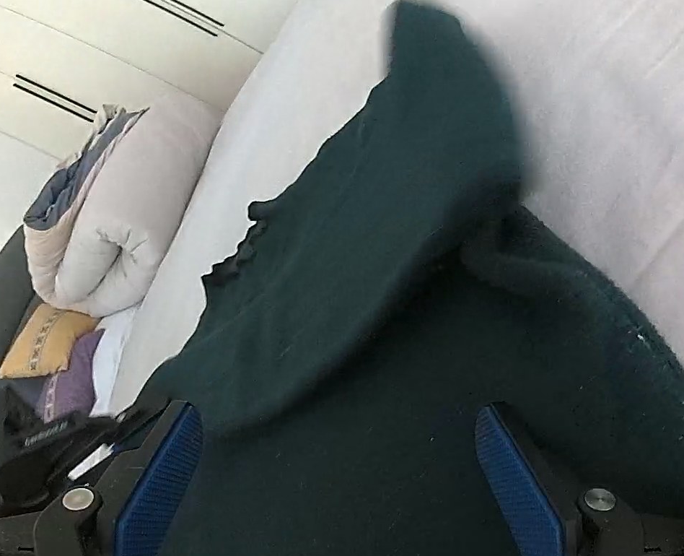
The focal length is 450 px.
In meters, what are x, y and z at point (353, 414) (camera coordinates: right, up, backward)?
(0.005, -0.055, -0.177)

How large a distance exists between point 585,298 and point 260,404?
0.167 meters

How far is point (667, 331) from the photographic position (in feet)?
0.280

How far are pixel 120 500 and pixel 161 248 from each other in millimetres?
1201

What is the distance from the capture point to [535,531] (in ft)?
0.233

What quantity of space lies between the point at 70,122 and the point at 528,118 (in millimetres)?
2954

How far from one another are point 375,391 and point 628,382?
102mm

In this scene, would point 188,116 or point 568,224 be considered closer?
point 568,224

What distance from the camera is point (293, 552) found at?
0.162 meters

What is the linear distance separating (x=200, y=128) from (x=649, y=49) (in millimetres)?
1493

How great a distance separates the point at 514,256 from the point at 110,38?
261.9 centimetres

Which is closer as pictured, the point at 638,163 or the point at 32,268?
the point at 638,163

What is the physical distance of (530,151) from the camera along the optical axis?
0.153 metres

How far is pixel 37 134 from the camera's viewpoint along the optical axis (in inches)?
93.08

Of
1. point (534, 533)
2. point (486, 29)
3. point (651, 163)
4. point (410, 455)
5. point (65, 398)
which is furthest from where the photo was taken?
point (65, 398)

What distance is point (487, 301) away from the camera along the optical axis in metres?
0.149

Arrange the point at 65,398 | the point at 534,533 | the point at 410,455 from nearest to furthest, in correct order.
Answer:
the point at 534,533 → the point at 410,455 → the point at 65,398

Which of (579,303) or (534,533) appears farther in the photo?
(579,303)

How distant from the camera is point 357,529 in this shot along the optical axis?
144mm

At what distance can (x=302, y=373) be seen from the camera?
20.3 centimetres

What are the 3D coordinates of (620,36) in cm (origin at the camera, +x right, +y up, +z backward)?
(10.5, 9.3, -12.8)

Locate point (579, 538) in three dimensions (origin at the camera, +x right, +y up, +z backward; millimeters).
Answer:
(42, -45, -61)

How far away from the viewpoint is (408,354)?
169mm
